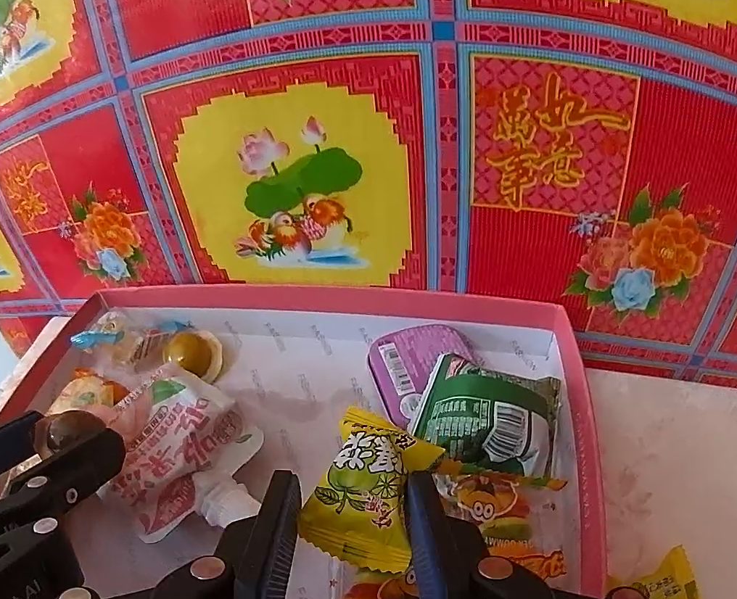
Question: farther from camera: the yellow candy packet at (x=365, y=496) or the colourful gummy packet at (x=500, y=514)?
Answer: The colourful gummy packet

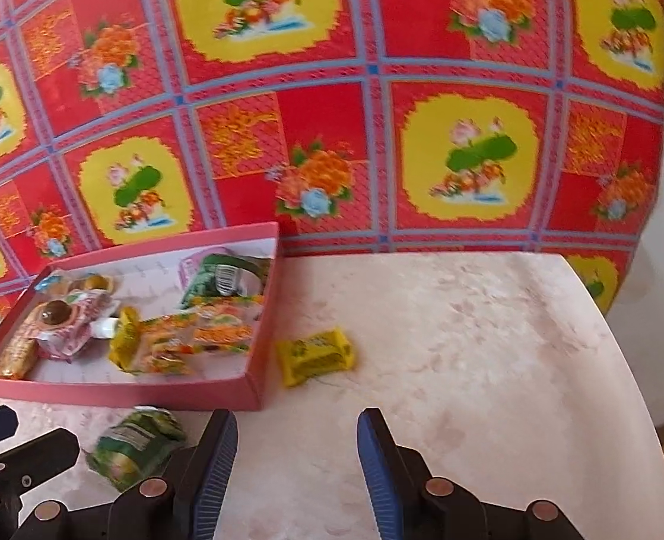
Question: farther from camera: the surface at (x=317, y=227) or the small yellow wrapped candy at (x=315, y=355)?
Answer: The surface at (x=317, y=227)

